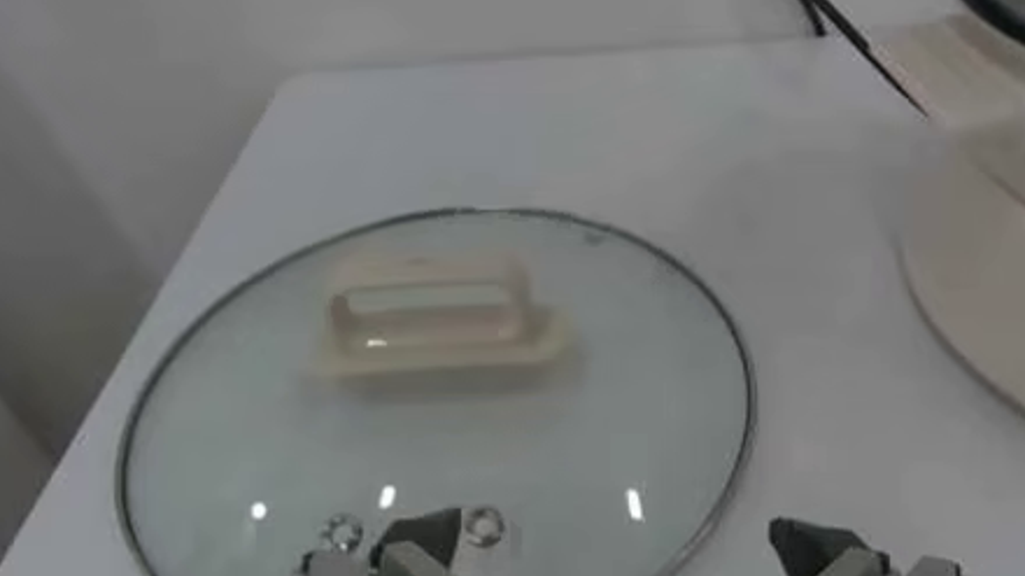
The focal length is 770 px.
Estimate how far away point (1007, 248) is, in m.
0.293
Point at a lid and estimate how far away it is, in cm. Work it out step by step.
Location: (488, 362)
Edges: (119, 482), (745, 361)
Span in the image = √((745 − 119)² + (482 − 361)²) = 638 px
Real span ≈ 26.8 cm
Depth = focal length × real span / span in the image = 770 × 26.8 / 638 = 32.3 cm
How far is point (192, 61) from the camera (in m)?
0.598
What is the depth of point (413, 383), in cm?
33.9
